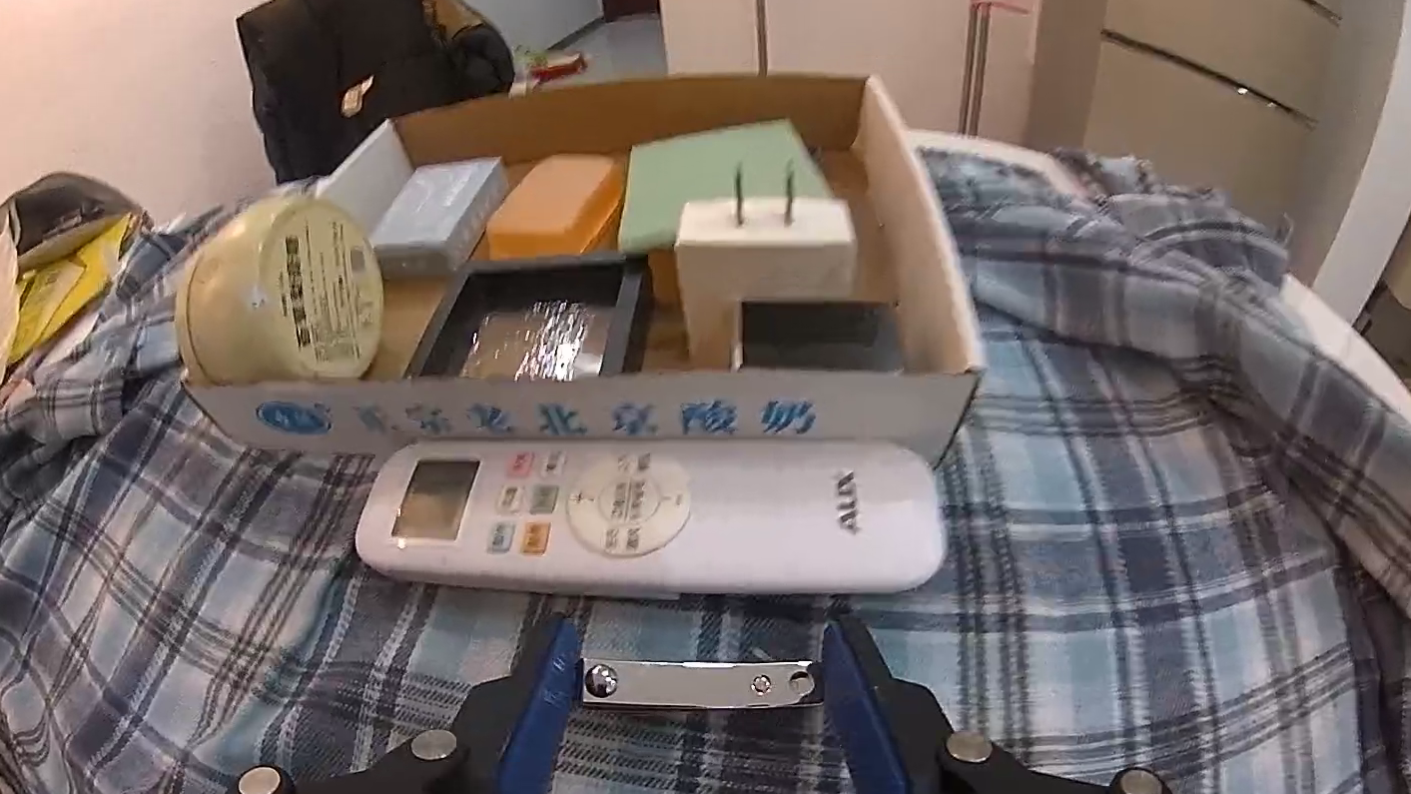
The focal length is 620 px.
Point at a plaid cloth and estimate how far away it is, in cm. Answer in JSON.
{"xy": [1146, 603], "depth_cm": 12.5}
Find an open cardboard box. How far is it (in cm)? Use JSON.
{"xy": [597, 413], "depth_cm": 14.4}
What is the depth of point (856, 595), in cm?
13.8
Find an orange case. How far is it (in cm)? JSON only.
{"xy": [555, 209], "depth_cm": 21.1}
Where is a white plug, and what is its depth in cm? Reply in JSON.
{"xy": [760, 254], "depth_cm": 14.5}
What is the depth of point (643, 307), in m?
0.181
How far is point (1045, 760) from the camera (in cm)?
10.8
